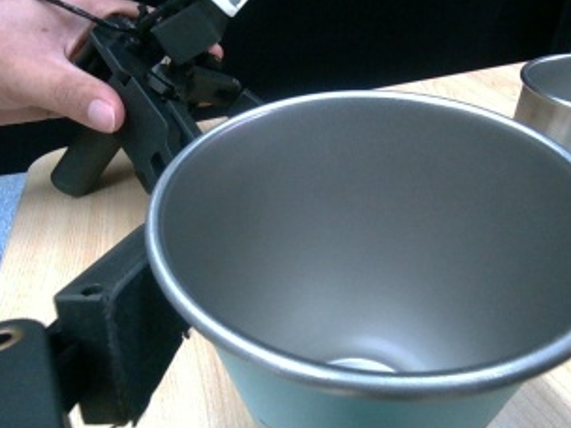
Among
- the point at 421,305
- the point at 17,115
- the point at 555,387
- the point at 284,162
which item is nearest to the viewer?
the point at 284,162

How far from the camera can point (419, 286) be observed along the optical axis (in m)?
0.125

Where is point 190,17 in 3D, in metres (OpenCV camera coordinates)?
(-0.044, -0.092, 0.196)

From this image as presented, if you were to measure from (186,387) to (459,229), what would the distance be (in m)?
0.125

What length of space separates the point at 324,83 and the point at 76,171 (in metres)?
0.981

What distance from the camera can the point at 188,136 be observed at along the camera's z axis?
0.681 ft

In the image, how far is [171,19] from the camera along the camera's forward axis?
0.198 meters

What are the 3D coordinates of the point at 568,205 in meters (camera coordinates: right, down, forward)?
(0.057, -0.002, 0.077)

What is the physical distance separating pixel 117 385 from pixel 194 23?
176 mm

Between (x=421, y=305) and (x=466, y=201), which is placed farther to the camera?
(x=421, y=305)

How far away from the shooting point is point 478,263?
0.102 meters

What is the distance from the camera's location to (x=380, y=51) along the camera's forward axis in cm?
113.4

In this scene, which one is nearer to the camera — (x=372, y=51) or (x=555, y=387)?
(x=555, y=387)

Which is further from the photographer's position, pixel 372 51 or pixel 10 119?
pixel 372 51

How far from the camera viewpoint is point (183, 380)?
0.172 meters

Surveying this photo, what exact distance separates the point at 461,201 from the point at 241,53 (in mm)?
1042

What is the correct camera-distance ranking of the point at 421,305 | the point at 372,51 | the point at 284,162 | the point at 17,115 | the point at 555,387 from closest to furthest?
the point at 284,162 → the point at 421,305 → the point at 555,387 → the point at 17,115 → the point at 372,51

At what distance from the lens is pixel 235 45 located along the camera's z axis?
1035 millimetres

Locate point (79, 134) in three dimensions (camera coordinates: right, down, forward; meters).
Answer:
(-0.124, -0.049, 0.260)

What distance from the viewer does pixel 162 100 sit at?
212 mm

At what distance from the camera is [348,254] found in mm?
131

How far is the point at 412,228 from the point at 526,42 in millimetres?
1434

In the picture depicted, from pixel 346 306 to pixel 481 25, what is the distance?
1307 millimetres
